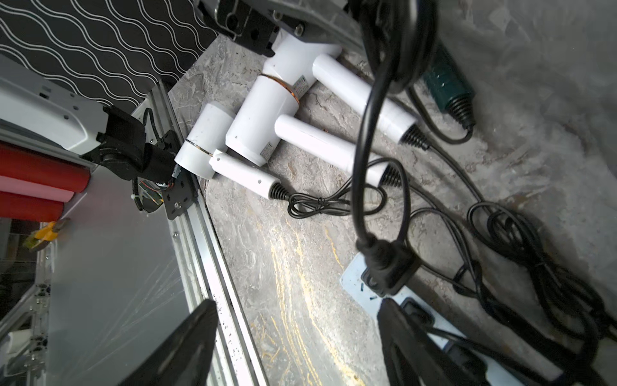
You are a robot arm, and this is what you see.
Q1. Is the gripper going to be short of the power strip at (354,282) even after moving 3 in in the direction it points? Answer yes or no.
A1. yes

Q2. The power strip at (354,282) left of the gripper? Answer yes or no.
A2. no

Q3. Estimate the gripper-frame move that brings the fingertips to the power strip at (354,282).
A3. right by 2.4 in, down by 4.4 in, forward by 4.5 in

